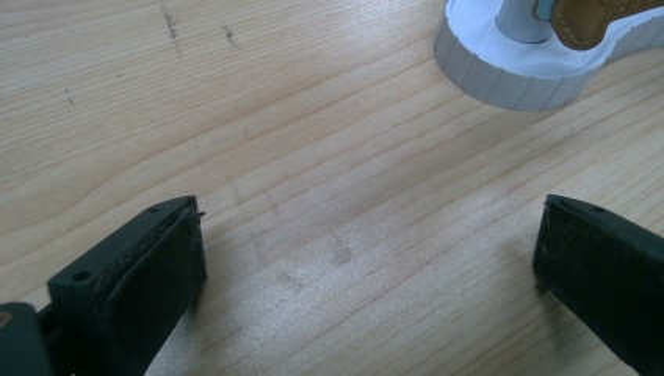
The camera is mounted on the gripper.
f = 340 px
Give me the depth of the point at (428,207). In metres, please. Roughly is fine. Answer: 0.10 metres.
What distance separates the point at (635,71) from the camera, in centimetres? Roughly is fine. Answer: 13 centimetres.
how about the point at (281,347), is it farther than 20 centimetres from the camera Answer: No.
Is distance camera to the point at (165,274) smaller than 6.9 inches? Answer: Yes.
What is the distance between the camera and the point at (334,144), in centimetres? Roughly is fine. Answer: 11 centimetres.
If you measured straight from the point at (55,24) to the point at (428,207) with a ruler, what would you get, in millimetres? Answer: 168 millimetres.
